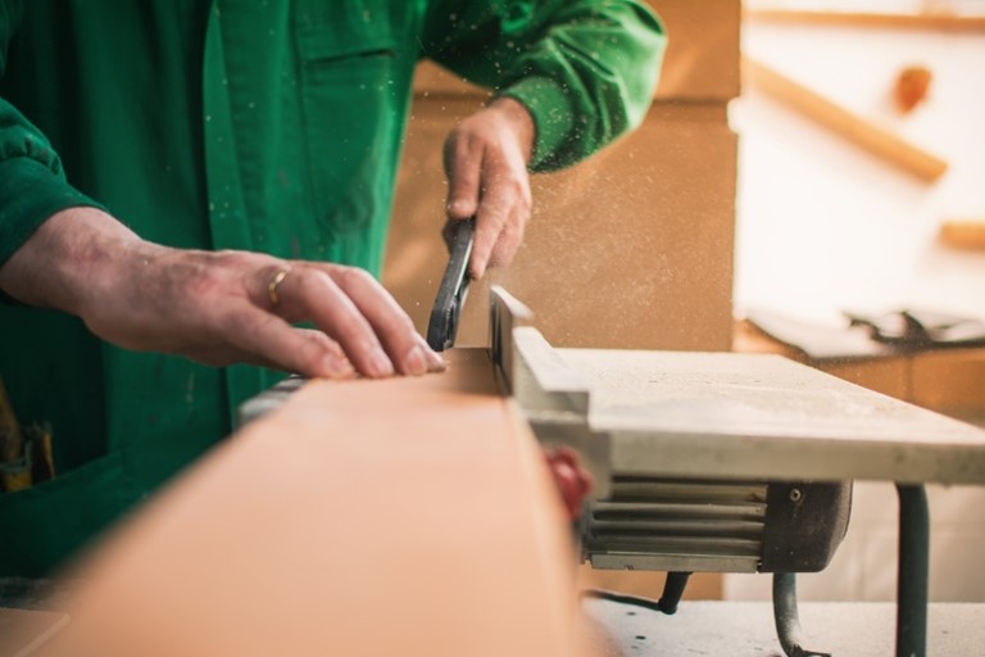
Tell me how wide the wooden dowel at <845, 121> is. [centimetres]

Around 4 centimetres across.

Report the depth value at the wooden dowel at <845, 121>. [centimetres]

It's 177 centimetres away.

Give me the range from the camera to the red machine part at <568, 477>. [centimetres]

It's roughly 67 centimetres from the lens.

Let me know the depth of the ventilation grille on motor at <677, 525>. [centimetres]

It's about 90 centimetres away.

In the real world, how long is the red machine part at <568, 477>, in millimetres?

About 44 millimetres, I think.

